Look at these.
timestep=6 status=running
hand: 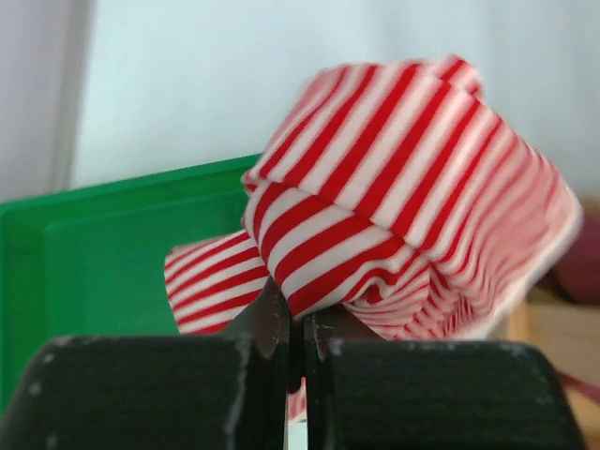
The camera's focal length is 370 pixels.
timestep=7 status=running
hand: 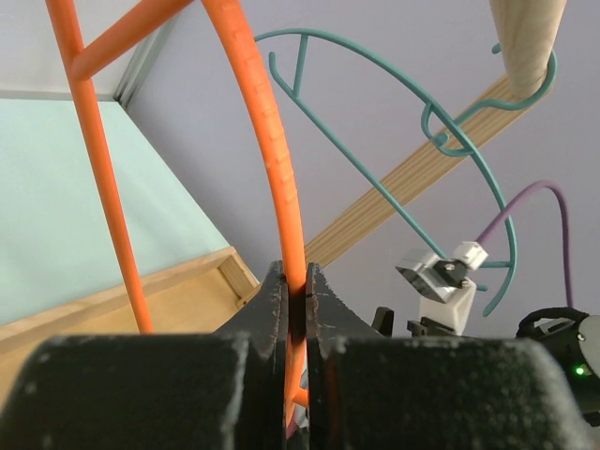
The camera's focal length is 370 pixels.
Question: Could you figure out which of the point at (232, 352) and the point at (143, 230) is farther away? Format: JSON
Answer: {"estimate": "point at (143, 230)"}

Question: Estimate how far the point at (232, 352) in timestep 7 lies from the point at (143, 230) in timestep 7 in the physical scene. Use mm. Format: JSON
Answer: {"estimate_mm": 679}

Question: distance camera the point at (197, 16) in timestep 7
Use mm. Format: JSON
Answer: {"estimate_mm": 708}

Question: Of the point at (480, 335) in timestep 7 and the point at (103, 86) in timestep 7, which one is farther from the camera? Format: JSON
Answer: {"estimate": "point at (103, 86) in timestep 7"}

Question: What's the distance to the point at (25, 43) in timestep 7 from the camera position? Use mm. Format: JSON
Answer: {"estimate_mm": 571}

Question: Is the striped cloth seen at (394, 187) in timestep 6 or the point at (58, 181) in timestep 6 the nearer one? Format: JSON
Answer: {"estimate": "striped cloth seen at (394, 187) in timestep 6"}

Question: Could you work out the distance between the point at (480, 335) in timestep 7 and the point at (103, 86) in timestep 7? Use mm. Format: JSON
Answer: {"estimate_mm": 882}

